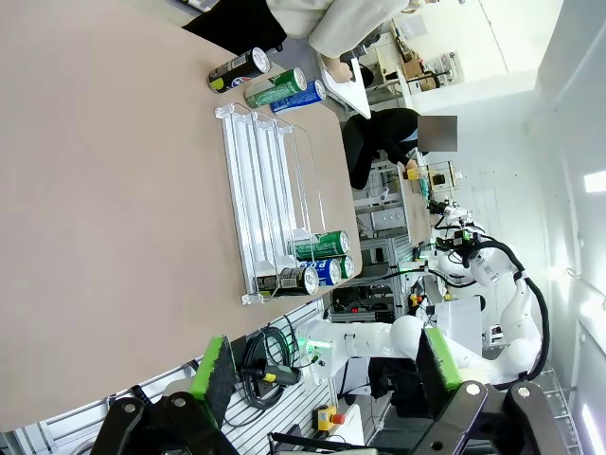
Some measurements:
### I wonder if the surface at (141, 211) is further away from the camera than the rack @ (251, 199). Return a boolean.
false

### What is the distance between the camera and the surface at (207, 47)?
0.607 metres

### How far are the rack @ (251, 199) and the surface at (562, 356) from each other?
4.914 metres

